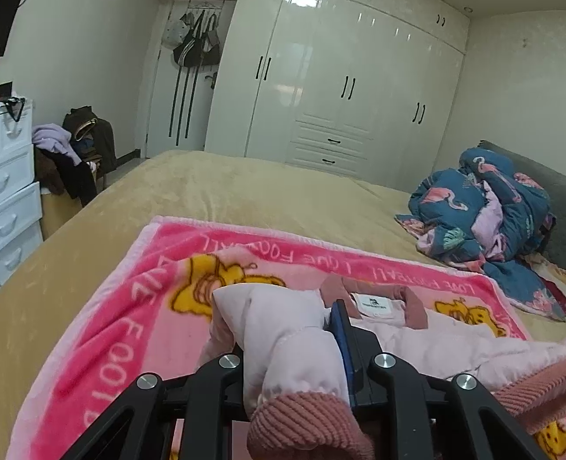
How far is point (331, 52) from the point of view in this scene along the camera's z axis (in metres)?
2.095

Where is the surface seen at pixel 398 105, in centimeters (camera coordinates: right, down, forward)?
(113.7, -127.4, 234.8)

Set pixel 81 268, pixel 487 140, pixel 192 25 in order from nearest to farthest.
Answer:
pixel 81 268 < pixel 487 140 < pixel 192 25

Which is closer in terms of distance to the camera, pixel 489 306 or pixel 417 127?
pixel 489 306

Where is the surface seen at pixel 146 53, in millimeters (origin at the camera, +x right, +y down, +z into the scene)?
(-1622, -2063, 2373)

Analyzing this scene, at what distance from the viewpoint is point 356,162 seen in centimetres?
262.4

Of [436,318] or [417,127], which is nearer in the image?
[436,318]

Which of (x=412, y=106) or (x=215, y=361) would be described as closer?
(x=215, y=361)

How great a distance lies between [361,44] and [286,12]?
30.06 inches

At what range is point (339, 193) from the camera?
1328 mm

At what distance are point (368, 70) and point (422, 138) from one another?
93.2 cm

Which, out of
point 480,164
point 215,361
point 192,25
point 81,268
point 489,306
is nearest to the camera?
point 215,361

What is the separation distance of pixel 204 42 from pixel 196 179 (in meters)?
2.365

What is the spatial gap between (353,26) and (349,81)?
600mm

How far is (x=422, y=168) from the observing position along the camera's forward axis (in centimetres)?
268.4

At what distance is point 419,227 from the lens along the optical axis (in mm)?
1037

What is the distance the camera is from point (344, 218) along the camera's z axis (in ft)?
3.418

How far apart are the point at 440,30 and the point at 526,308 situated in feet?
9.359

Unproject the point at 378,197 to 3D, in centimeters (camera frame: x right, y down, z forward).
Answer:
(53.6, -18.9, 145.8)

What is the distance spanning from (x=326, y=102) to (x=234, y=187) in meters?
1.717

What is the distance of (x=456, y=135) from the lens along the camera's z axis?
2309mm

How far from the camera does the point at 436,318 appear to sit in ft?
1.646

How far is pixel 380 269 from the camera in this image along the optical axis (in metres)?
0.693
